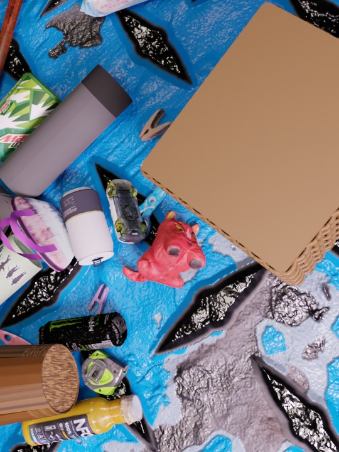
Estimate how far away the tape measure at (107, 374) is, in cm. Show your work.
Edge pixels: (82, 363), (127, 389)
True size ≈ 7.9 cm
Apparent size = √((127 − 82)² + (389 − 363)²) = 52 px
Focal length ≈ 580 px
Distance = focal length × true size / apparent size = 580 × 7.9 / 52 = 88.1 cm
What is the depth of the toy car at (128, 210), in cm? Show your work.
Edge pixels: (117, 178), (134, 243)
True size ≈ 10.4 cm
Apparent size = √((134 − 117)² + (243 − 178)²) = 67 px
Distance = focal length × true size / apparent size = 580 × 10.4 / 67 = 90.0 cm
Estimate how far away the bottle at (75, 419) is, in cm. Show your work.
Edge pixels: (22, 433), (141, 405)
True size ≈ 18.7 cm
Apparent size = √((141 − 22)² + (433 − 405)²) = 122 px
Distance = focal length × true size / apparent size = 580 × 18.7 / 122 = 88.9 cm
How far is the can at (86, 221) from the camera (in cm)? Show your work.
Edge pixels: (75, 188), (98, 265)
True size ≈ 12.8 cm
Apparent size = √((98 − 75)² + (265 − 188)²) = 80 px
Distance = focal length × true size / apparent size = 580 × 12.8 / 80 = 92.8 cm
